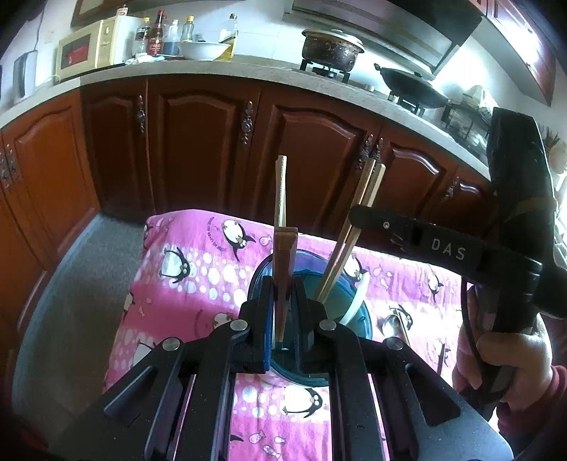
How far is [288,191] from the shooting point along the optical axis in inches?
30.87

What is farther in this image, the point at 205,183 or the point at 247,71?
the point at 205,183

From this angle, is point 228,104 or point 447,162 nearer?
point 228,104

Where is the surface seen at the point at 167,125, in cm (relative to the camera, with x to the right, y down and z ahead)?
(-38.9, -36.7, 61.2)

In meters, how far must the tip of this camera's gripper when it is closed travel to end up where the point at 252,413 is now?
0.181

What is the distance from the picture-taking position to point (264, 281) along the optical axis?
10.9 centimetres

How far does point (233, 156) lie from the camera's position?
696 mm

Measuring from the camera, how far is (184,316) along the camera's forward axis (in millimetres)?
248

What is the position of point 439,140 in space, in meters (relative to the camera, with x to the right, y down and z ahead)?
(0.553, -0.318, 0.562)

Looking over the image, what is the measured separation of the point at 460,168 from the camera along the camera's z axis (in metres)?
0.629

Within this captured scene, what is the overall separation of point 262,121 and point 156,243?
49.2 centimetres

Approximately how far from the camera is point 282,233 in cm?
9.8

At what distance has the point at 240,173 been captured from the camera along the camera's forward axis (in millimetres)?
743

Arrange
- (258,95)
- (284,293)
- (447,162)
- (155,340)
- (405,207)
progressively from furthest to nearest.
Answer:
1. (405,207)
2. (447,162)
3. (258,95)
4. (155,340)
5. (284,293)

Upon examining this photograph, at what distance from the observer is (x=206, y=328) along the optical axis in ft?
0.805

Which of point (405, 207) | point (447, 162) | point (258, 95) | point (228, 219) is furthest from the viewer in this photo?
point (405, 207)

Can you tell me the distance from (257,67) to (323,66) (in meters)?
0.362

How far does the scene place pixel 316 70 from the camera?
69.2cm

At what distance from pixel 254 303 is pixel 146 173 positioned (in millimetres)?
873

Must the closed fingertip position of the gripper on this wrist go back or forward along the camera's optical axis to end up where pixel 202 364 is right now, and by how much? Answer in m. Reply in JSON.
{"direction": "back", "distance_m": 0.074}

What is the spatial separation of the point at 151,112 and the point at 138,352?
728mm

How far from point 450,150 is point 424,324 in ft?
2.109

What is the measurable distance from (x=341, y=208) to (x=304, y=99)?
0.430 m

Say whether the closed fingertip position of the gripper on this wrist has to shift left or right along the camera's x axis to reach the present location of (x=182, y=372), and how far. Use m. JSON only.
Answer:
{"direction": "left", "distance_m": 0.034}

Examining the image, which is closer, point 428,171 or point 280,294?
point 280,294

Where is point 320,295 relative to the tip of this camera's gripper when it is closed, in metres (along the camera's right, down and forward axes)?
(0.040, 0.029, 0.079)

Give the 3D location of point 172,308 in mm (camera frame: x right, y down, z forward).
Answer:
(-141, 100, 250)
